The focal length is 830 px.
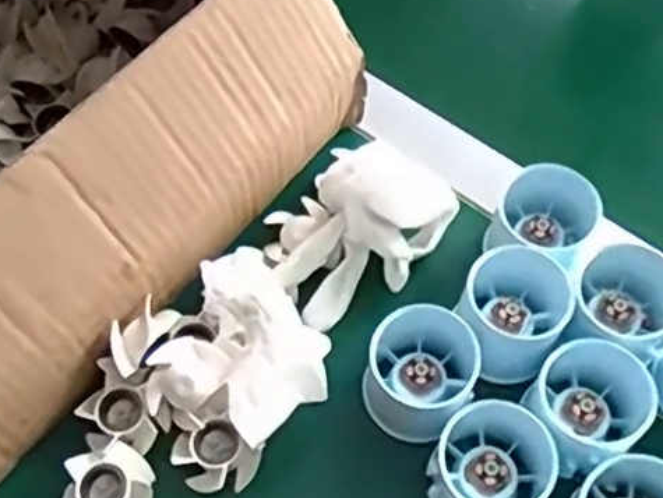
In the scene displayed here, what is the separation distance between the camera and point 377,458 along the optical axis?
16.48 inches

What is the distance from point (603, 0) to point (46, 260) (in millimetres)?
816

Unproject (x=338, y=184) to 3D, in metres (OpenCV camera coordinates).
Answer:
(0.004, -0.034, 0.443)

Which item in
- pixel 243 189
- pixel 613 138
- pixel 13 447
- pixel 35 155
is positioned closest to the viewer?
pixel 35 155

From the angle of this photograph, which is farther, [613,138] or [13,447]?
[613,138]

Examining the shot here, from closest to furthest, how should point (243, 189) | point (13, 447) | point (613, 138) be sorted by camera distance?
point (13, 447), point (243, 189), point (613, 138)

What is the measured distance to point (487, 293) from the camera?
44.3 centimetres

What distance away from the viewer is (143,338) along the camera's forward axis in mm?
412

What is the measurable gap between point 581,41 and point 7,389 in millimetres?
867

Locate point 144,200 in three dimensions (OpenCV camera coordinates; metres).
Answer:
(-0.090, -0.024, 0.399)

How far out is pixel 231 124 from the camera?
0.424 m

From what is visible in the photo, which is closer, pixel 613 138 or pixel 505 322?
pixel 505 322

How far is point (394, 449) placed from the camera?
418 mm

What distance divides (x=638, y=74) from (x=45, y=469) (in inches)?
34.25

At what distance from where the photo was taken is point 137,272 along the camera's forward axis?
0.406 m

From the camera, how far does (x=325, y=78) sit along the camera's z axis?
1.507 ft

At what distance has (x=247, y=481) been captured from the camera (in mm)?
411

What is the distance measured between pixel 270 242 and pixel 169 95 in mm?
112

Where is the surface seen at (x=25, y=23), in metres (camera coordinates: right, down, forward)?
(-0.191, -0.141, 0.513)

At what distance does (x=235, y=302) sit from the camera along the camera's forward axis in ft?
1.384

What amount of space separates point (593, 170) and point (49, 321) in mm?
914

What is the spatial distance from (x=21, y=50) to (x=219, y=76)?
0.158m

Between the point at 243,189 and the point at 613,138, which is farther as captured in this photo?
the point at 613,138
